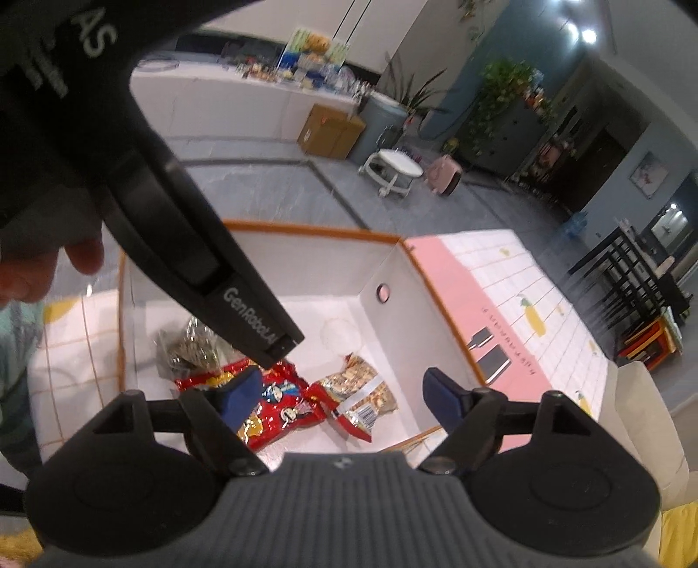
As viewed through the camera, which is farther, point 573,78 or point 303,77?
point 573,78

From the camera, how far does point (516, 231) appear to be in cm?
247.8

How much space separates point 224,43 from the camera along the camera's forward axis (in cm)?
119.5

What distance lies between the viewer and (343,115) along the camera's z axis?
1551 mm

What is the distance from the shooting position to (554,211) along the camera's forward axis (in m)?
4.206

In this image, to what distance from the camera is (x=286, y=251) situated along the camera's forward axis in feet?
1.070

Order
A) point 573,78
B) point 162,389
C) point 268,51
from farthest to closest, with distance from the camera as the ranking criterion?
point 573,78 > point 268,51 > point 162,389

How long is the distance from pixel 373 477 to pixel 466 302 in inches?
22.41

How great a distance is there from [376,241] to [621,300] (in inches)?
160.32

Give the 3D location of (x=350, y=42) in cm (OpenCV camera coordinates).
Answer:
(2.9, -144.3, 146.8)

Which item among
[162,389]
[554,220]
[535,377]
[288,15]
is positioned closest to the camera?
[162,389]

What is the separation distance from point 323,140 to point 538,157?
12.985 ft

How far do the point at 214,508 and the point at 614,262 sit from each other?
4042 millimetres

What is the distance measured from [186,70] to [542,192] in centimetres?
511.6

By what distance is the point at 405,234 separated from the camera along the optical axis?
1.486 meters

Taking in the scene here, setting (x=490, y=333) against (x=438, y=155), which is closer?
(x=490, y=333)

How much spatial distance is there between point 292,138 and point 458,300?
142.0cm

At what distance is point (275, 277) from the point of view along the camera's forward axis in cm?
35.4

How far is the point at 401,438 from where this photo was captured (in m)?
0.337

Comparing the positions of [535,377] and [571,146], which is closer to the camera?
[535,377]

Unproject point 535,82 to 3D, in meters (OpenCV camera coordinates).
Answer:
(1.832, -2.042, 2.254)

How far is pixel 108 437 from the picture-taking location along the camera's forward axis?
0.182 ft

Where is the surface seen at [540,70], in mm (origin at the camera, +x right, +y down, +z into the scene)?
(2001, -2306, 2315)
